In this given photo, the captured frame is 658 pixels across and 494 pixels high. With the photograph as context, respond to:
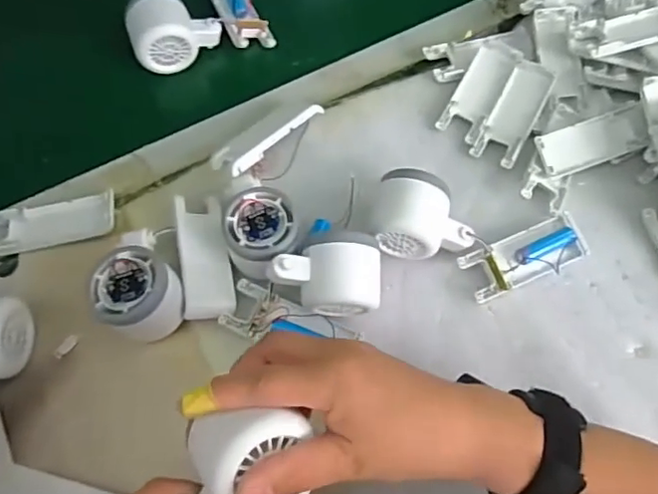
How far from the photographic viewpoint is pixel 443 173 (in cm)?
50.1

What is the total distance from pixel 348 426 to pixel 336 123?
0.317 m

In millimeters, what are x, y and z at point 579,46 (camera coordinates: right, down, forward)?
(220, -176, 498)

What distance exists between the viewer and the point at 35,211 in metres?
0.478

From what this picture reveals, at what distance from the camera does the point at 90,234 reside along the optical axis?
1.531ft

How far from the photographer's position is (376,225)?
0.441 m

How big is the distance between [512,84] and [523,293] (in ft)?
0.636

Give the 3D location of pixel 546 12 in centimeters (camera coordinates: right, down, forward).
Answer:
(20.1, -21.7, 52.6)

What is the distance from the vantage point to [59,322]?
0.450 metres

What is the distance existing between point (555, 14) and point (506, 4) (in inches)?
2.88

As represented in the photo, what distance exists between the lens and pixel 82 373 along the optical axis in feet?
1.411

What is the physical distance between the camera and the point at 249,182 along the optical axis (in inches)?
18.12

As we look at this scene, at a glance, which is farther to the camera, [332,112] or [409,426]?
[332,112]

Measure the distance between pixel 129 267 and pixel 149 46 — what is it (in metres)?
0.223

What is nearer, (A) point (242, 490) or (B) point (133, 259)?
(A) point (242, 490)

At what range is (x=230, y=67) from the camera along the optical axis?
579 mm

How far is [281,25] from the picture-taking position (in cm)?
93.5

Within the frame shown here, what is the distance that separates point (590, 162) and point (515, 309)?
0.151 metres

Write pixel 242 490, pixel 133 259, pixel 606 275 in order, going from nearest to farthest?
pixel 242 490, pixel 133 259, pixel 606 275

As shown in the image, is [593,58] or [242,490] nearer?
[242,490]

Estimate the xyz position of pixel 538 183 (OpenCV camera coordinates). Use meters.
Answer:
(0.178, -0.054, 0.484)

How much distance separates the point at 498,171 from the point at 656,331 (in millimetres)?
178

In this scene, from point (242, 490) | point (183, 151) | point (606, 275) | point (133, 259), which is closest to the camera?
point (242, 490)
